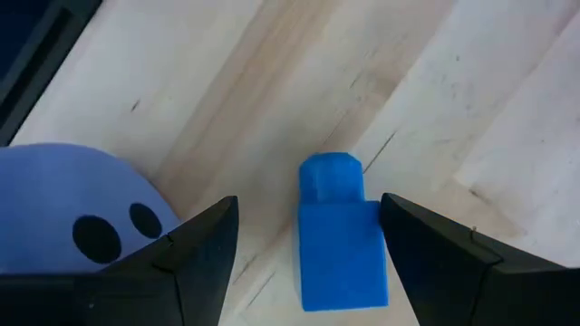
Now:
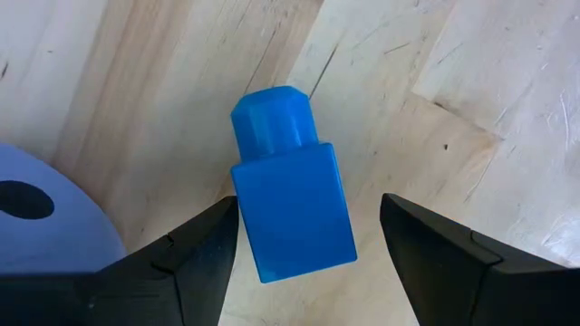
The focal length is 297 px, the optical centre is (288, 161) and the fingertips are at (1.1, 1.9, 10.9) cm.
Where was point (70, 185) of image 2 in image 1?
[161, 201]
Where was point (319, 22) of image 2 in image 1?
[384, 111]
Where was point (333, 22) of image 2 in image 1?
[395, 112]
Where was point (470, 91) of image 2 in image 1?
[503, 187]
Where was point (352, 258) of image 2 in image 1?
[384, 304]
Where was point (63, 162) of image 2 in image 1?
[161, 182]
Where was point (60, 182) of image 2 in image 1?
[156, 198]
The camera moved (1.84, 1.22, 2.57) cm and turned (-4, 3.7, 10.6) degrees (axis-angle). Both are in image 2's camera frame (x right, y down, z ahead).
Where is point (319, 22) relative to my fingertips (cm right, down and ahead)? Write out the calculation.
Match in image 1: (384, 111)
Lens distortion: small
With the camera's turn undone = (384, 111) rotated by (4, -3.7, -10.6) degrees = (352, 75)
Shift in y = 75 - 22 = 53 px
Pixels from centre = 75 - 161 = -86 px
Depth = (focal length * move down - pixels from centre * move ahead) / shift = (297 * 1.22 - (-86) * 2.57) / 53 = (362.34 - (-221.02)) / 53 = 583.36 / 53 = 11.0 cm
Right of the camera = (x - centre x) * depth / focal length = (319 - 288) * 11.0 / 297 = 1.1 cm
Down from the camera = (y - centre y) * depth / focal length = (22 - 161) * 11.0 / 297 = -5.1 cm
Offset = (right, down, depth) - fingertips = (1.1, -5.1, 11.0) - (1.1, 1.9, 10.9) = (0.0, -7.0, 0.1) cm
Between the fingers? no
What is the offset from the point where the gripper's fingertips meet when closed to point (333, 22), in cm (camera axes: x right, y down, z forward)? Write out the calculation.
Match in image 1: (395, 112)
Lens distortion: small
With the camera's turn undone = (395, 112) rotated by (4, -3.7, -10.6) degrees = (363, 75)
Shift in y = 75 - 22 = 53 px
Pixels from centre = 75 - 161 = -86 px
Depth = (focal length * move down - pixels from centre * move ahead) / shift = (297 * 1.22 - (-86) * 2.57) / 53 = (362.34 - (-221.02)) / 53 = 583.36 / 53 = 11.0 cm
Right of the camera = (x - centre x) * depth / focal length = (333 - 288) * 11.0 / 297 = 1.7 cm
Down from the camera = (y - centre y) * depth / focal length = (22 - 161) * 11.0 / 297 = -5.1 cm
Offset = (right, down, depth) - fingertips = (1.7, -5.1, 11.0) - (1.1, 1.9, 10.9) = (0.6, -7.0, 0.1) cm
Between the fingers? no
